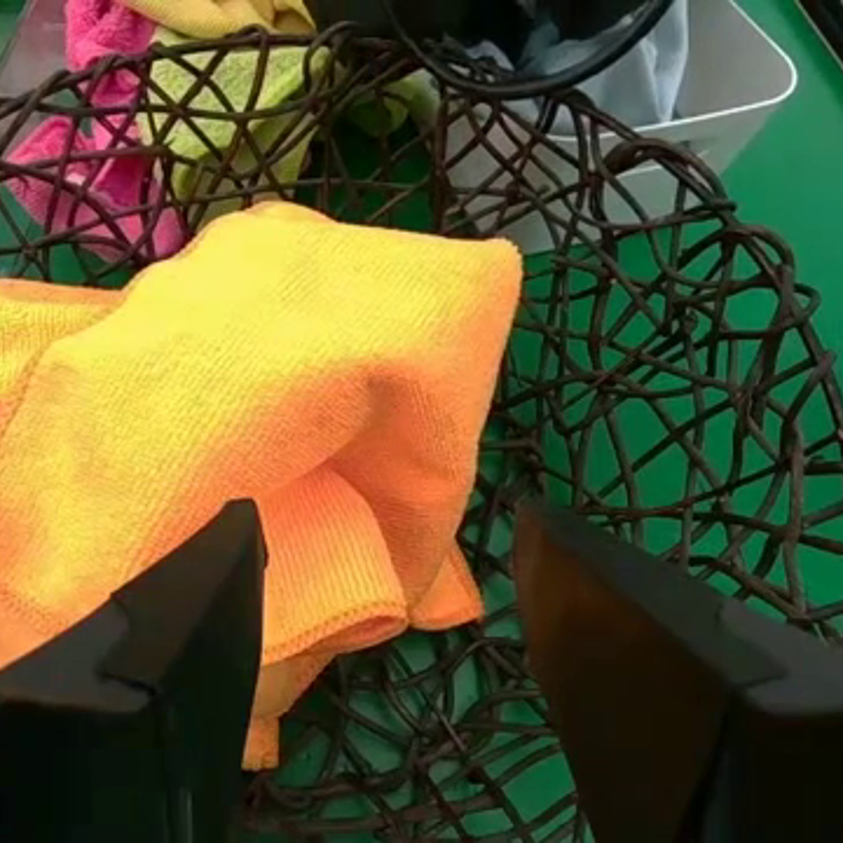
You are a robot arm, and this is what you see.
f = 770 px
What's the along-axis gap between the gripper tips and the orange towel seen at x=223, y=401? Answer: Roughly 0.083 m.
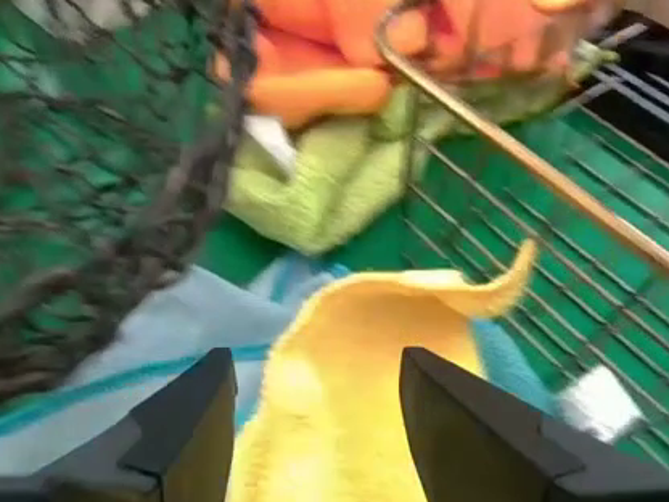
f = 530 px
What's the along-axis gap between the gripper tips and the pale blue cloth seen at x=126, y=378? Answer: Roughly 0.079 m.
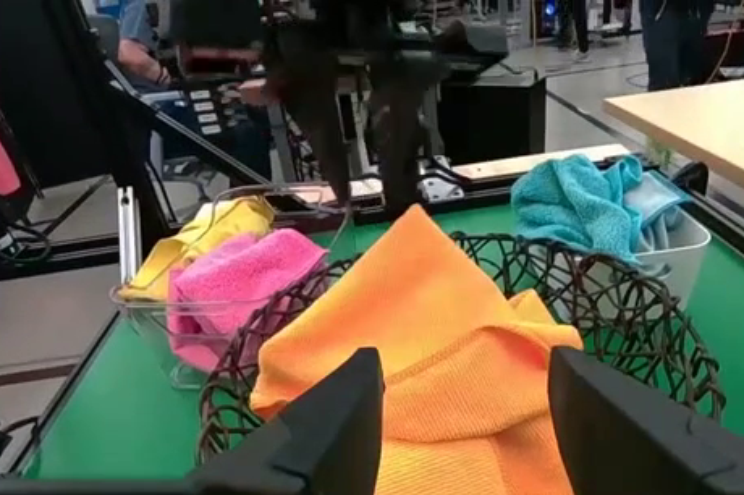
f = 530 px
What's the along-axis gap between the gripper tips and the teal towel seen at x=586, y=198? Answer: Roughly 0.393 m.
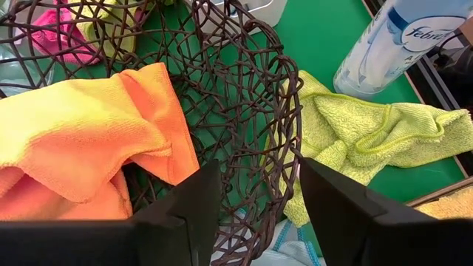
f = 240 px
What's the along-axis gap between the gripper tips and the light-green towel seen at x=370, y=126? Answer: Roughly 0.165 m.
